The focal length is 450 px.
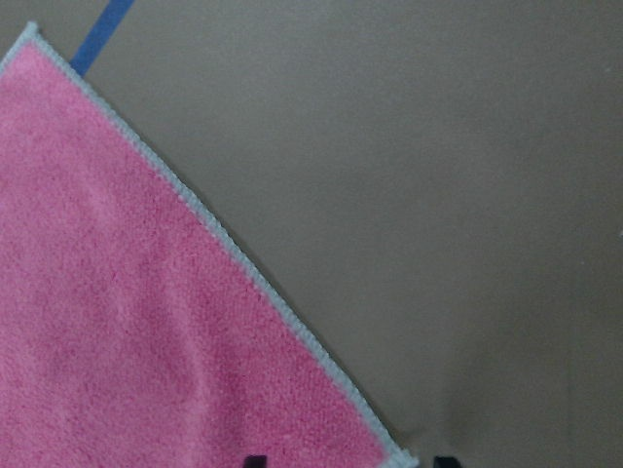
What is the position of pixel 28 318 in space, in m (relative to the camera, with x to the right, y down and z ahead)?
(-0.132, 0.040, 0.208)

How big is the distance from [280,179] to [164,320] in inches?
3.03

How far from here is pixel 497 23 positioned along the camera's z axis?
15.1 centimetres

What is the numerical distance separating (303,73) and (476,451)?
0.151 m

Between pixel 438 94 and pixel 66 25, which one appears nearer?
pixel 438 94

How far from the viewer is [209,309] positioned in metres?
0.181

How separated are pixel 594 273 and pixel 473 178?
4.9cm

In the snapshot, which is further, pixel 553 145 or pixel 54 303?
pixel 54 303

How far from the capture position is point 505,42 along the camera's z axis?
5.93 inches

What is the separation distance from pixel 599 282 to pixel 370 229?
7.6 cm

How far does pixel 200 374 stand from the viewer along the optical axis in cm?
18.3

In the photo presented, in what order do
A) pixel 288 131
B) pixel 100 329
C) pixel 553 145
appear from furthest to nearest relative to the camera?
pixel 100 329, pixel 288 131, pixel 553 145

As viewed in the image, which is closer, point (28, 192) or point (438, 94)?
point (438, 94)

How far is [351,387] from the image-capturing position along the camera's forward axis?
167 millimetres

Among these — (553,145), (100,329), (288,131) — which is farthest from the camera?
(100,329)

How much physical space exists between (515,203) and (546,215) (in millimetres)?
11

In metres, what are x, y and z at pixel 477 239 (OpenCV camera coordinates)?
(0.057, 0.002, 0.155)

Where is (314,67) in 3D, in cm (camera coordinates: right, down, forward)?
(0.1, -6.2, 16.9)

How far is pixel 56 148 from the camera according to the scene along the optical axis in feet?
0.665

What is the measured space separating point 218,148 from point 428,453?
14.0 cm

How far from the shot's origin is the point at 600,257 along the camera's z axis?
0.145 m

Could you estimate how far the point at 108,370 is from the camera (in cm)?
19.6

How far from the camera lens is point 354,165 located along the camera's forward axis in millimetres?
166
